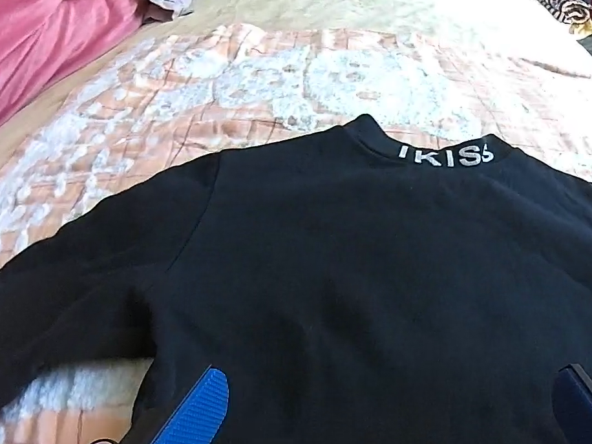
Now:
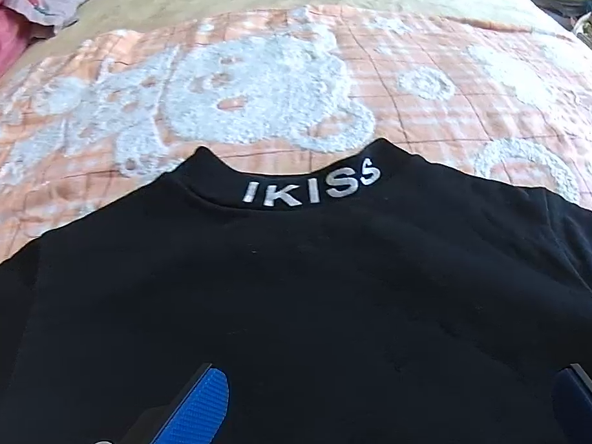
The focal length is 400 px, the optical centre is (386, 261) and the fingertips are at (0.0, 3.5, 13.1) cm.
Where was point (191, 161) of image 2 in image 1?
[357, 122]
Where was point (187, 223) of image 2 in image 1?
[356, 163]
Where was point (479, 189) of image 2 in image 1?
[560, 178]
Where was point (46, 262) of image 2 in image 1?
[226, 170]
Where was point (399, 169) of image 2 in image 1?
[506, 155]
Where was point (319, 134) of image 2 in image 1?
[441, 127]
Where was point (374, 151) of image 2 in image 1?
[488, 141]
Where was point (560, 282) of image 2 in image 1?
out of view
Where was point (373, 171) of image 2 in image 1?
[489, 154]
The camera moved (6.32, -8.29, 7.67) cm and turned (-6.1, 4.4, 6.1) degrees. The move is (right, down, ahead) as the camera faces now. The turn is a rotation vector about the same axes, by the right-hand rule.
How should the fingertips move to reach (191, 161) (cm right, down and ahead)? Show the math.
Match in image 1: (357, 122)
Lens distortion: too large to triangulate
Depth ≈ 23.2 cm
Right of the camera ≈ -12.6 cm
Down from the camera ≈ -6.5 cm
Offset = (right, down, depth) − fingertips = (-12.6, -6.5, 23.2) − (0.0, 3.5, 13.1) = (-12.6, -10.0, 10.1) cm
Between the fingers? no
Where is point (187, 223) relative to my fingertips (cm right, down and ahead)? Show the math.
Match in image 1: (356, 163)
Lens distortion: too large to triangulate
Depth ≈ 21.8 cm
Right of the camera ≈ -11.9 cm
Down from the camera ≈ -2.3 cm
Offset = (right, down, depth) − fingertips = (-11.9, -2.3, 21.8) − (0.0, 3.5, 13.1) = (-11.9, -5.8, 8.7) cm
Between the fingers? no
